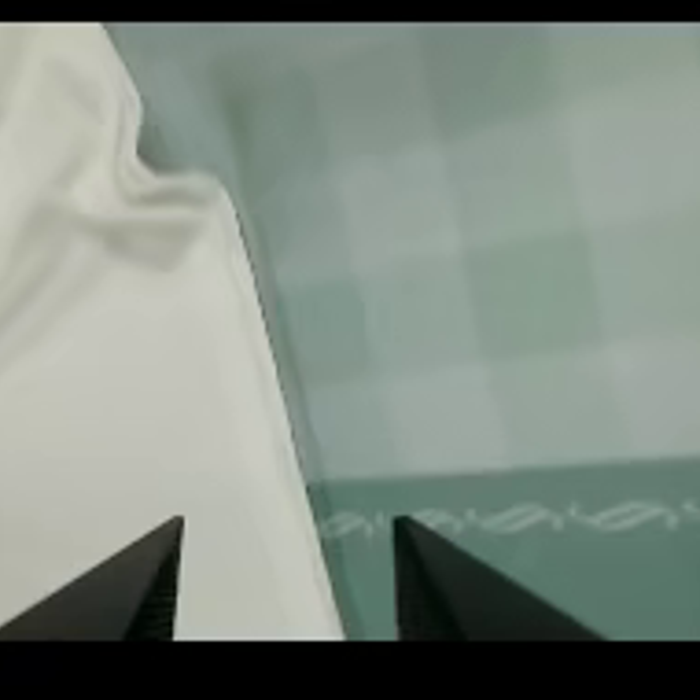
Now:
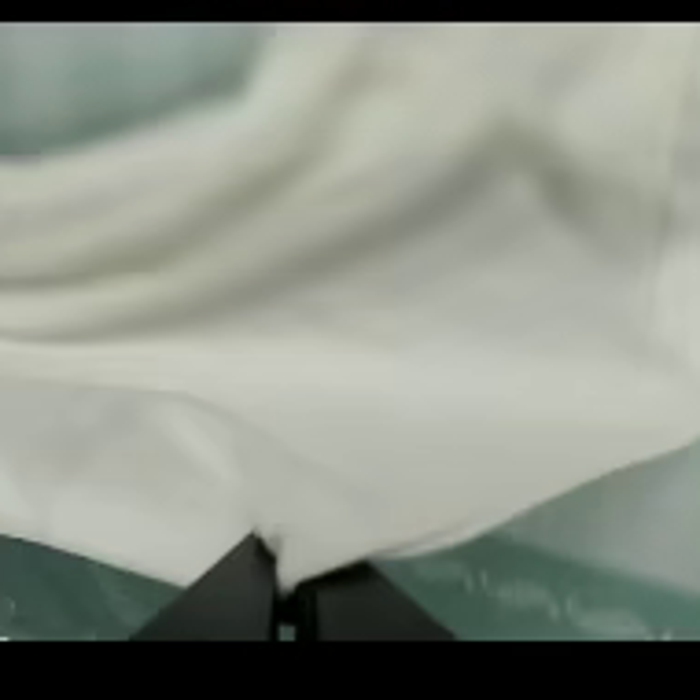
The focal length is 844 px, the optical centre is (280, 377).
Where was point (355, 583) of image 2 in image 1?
on the gripper
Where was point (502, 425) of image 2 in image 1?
[162, 409]
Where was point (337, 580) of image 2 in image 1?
on the gripper
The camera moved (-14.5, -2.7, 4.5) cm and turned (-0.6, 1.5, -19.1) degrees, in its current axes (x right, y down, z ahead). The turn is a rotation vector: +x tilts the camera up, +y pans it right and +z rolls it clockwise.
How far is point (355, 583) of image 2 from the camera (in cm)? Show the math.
In image 1: it moves with the camera, so can't triangulate
Depth by eye ≈ 15.2 cm
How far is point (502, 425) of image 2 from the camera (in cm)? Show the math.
In image 1: (162, 409)
Lens distortion: small
Without the rotation = (162, 409) rotated by (0.6, -1.5, 19.1) degrees = (137, 356)
Parallax in x = 137 − 502 = -365 px
Pixels from centre = 137 − 280 = -143 px
Depth = (focal length × move right − pixels from centre × move ahead) / parallax = (844 × (-14.5) − (-143) × 4.5) / (-365) = (-12238 − (-643.5)) / (-365) = -11594.5 / (-365) = 31.8 cm
